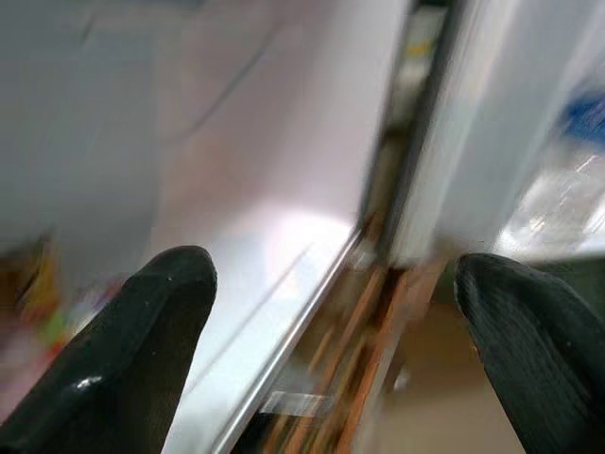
nearest pick (the spot at pixel [161, 398], the spot at pixel [371, 78]) = spot at pixel [161, 398]
proximity winner the spot at pixel [395, 205] vs the spot at pixel [503, 393] = spot at pixel [503, 393]
shallower of the spot at pixel [439, 152] and the spot at pixel [550, 133] = spot at pixel [550, 133]
camera range to the spot at pixel [319, 260] (millimeters) = 366
distance between the spot at pixel [395, 205] and the spot at pixel [161, 398] (millimeters) = 356
range the spot at pixel [319, 260] to the spot at pixel [371, 78] (millimeters) = 173
measured distance the spot at pixel [550, 133] to the spot at pixel [503, 393] (millimeters) = 284
